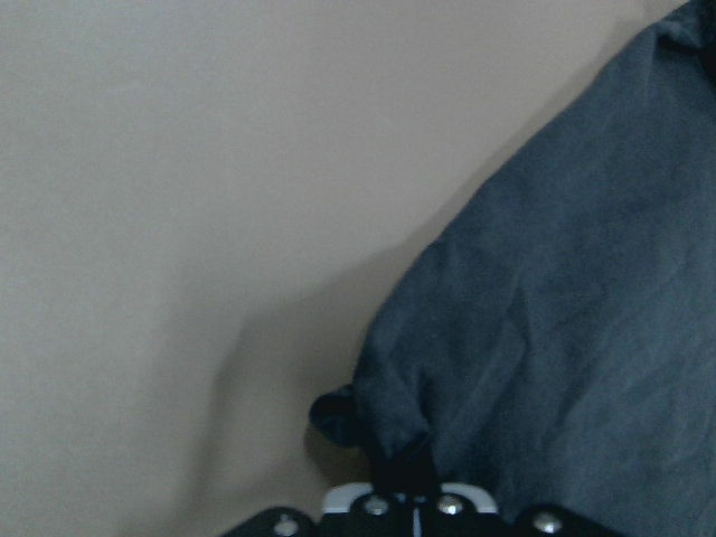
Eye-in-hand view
Looking at this photo, what's the depth of the surface at [657, 237]? Answer in a sentence.
=> Looking through the camera, the surface at [657, 237] is about 9.0 inches away.
How much greater is the camera distance to the surface at [636, 83] than to the surface at [682, 486]? Answer in a sentence.
=> The depth offset of the surface at [636, 83] relative to the surface at [682, 486] is 1.6 inches.
How far away from the viewer does the surface at [152, 481] sit? Answer in a sentence.
=> Along the camera's viewing axis, the surface at [152, 481] is 5.5 inches out.
What's the z-distance of the surface at [460, 279] from the camera? Answer in a sentence.
=> The surface at [460, 279] has a depth from the camera of 7.5 inches.
Calculate the distance from the surface at [460, 279] to the surface at [582, 404]. Answer in a sentence.
=> A string stretched from the surface at [460, 279] to the surface at [582, 404] would measure 2.6 inches.
